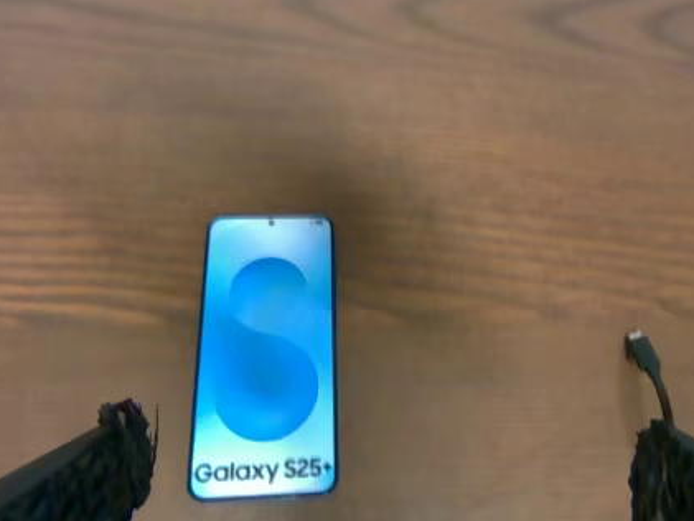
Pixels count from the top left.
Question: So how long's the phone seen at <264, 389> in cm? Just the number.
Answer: 15.5

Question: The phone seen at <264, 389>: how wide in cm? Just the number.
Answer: 7.4

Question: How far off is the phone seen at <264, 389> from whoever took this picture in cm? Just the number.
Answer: 28.7

